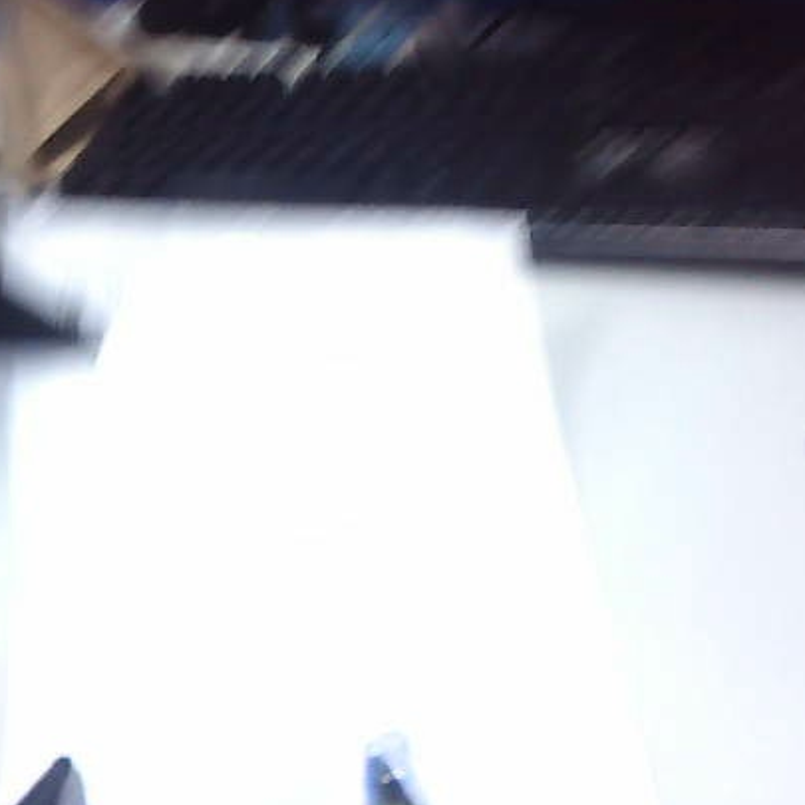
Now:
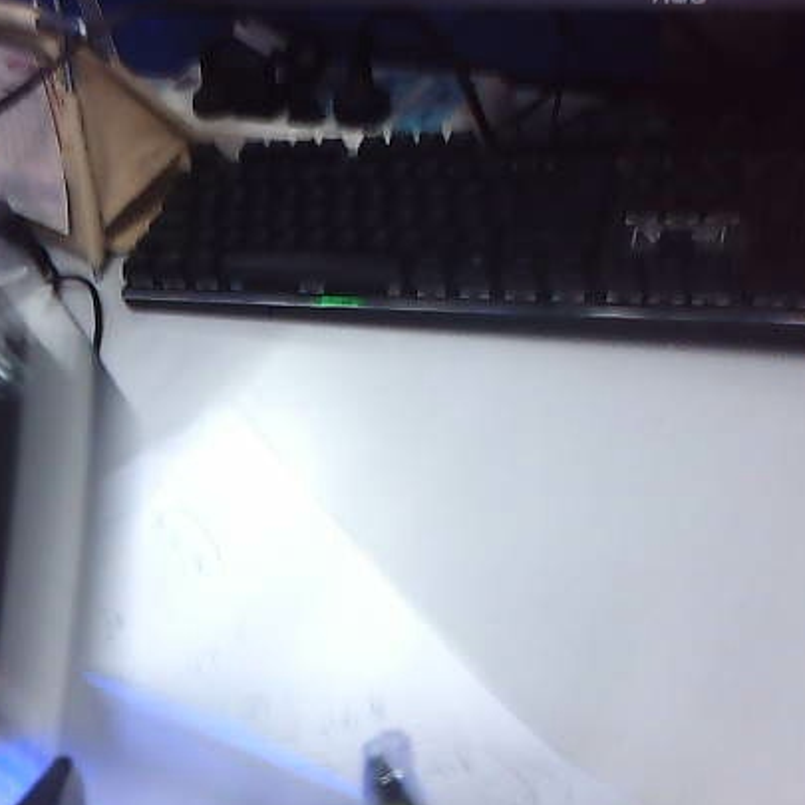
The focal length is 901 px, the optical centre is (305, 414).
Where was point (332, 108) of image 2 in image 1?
[288, 26]
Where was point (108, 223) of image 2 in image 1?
[41, 144]
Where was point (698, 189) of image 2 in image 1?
[673, 105]
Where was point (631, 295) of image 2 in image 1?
[602, 213]
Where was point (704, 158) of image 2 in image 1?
[679, 73]
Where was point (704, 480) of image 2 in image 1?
[678, 405]
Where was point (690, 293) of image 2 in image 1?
[665, 210]
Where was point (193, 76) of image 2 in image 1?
out of view
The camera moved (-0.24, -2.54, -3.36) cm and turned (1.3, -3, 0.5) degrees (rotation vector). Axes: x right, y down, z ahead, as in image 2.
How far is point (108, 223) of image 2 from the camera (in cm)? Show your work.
Match in image 1: (41, 144)
Lens distortion: small
With the camera's turn undone = (41, 144) rotated by (-1.3, 3, -0.5) degrees = (91, 172)
Disparity in y = 172 - 223 = -51 px
Pixels from centre = 172 - 414 = -242 px
Depth = (focal length × move down - pixels from centre × move ahead) / disparity = (901 × (-2.54) - (-242) × (-3.36)) / (-51) = (-2288.54 - 813.12) / (-51) = -3101.66 / (-51) = 60.8 cm
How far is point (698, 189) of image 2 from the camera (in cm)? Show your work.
Match in image 1: (673, 105)
Lens distortion: small
With the camera's turn undone = (673, 105) rotated by (-1.3, 3, -0.5) degrees = (724, 117)
Disparity in y = 117 - 189 = -72 px
Pixels from centre = 117 - 414 = -297 px
Depth = (focal length × move down - pixels from centre × move ahead) / disparity = (901 × (-2.54) - (-297) × (-3.36)) / (-72) = (-2288.54 - 997.92) / (-72) = -3286.46 / (-72) = 45.6 cm
